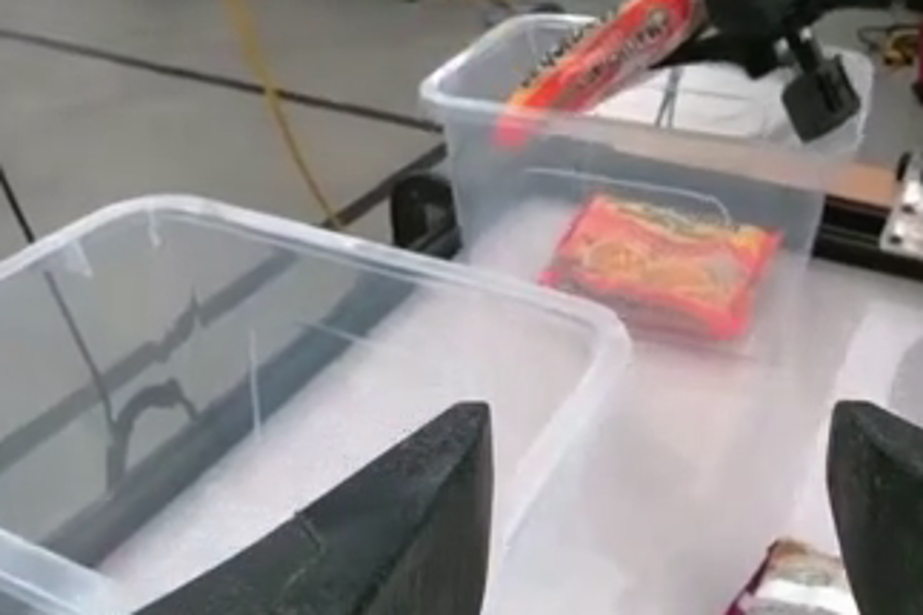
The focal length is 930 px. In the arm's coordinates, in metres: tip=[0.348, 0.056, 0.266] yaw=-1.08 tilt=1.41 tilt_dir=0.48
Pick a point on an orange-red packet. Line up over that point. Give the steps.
Orange-red packet: pixel (601, 50)
Going straight down, the gripper lands: below the picture
Gap right in the picture ~ 0.004 m
Gap up in the picture ~ 0.421 m
Picture right, in the arm's axes = (cos(yaw), sin(yaw)) = (cos(-1.08), sin(-1.08)) = (0.471, -0.882)
Picture up, in the arm's axes = (-sin(yaw), cos(yaw)) = (0.882, 0.471)
Move = gap right * picture right + gap up * picture up = 0.004 * (0.471, -0.882) + 0.421 * (0.882, 0.471) = (0.373, 0.195) m
New position = tip + move = (0.348, 0.056) + (0.373, 0.195) = (0.721, 0.251) m
Distance to move = sqrt(0.373**2 + 0.195**2) = 0.421 m
Lined up before moving (within 0.02 m)? 0.421 >= 0.02, so no
